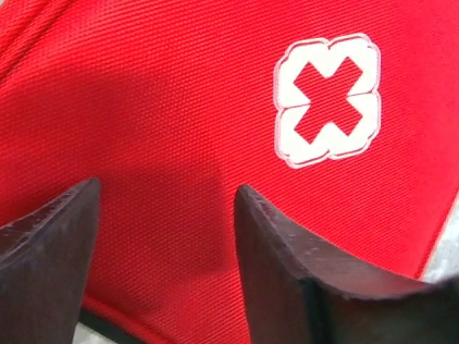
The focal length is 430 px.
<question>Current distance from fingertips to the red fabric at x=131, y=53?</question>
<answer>~5.0 cm</answer>
